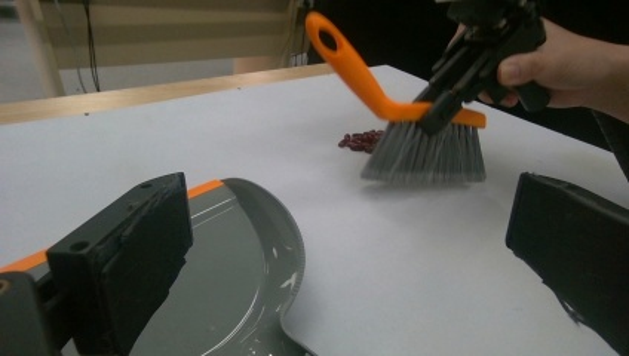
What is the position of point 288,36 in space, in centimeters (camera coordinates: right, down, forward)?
(-15.0, -82.2, 186.3)

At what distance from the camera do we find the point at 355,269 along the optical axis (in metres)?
0.238

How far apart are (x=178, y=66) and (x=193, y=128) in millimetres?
1373

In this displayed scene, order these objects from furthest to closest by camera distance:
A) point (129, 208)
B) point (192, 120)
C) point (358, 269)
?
point (192, 120) → point (358, 269) → point (129, 208)

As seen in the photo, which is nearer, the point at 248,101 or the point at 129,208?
the point at 129,208

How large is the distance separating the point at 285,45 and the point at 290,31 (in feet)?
0.254

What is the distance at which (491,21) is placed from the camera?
268 millimetres

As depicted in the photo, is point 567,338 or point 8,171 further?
point 8,171

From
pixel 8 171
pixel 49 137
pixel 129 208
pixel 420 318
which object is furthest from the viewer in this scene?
pixel 49 137

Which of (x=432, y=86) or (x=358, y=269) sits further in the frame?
(x=432, y=86)

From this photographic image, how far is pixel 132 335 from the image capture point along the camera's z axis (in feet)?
0.213

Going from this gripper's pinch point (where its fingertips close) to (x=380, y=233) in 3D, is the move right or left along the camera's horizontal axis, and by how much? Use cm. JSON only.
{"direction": "right", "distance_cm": 4.6}

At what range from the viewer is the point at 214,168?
31.2 cm

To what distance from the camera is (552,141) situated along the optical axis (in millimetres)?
515

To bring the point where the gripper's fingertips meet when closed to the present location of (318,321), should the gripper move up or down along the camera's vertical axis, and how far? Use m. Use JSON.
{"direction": "down", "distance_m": 0.087}

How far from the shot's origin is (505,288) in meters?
0.244

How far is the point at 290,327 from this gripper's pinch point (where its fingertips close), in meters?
0.122

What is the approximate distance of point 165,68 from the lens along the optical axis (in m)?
1.511

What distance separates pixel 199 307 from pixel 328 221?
123 millimetres

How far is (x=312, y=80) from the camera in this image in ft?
1.893

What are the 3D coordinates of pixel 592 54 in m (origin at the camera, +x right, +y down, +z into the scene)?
(0.244, -0.109, 0.280)

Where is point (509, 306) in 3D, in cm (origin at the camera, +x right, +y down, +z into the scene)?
(14.1, 9.3, 23.1)

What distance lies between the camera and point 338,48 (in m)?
0.267

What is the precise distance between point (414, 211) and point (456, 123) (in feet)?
0.320

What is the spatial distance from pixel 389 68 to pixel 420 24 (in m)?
0.481

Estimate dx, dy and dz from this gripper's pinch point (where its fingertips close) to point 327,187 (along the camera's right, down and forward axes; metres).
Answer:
(0.003, 0.007, 0.204)

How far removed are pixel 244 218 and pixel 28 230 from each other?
14.5 centimetres
